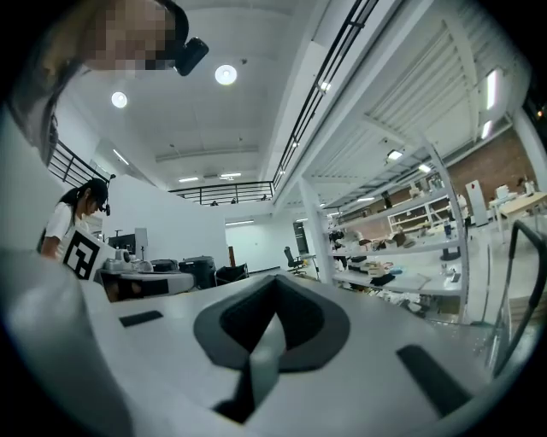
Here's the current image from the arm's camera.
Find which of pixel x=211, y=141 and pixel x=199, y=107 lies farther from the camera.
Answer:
Pixel x=211, y=141 is farther.
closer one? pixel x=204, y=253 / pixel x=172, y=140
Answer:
Pixel x=204, y=253 is nearer the lens.
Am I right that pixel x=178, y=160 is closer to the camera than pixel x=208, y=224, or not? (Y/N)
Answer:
N
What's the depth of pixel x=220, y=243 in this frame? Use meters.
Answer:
Estimated at 2.81 metres.
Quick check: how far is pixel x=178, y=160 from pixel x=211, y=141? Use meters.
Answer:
Approximately 2.21 metres.
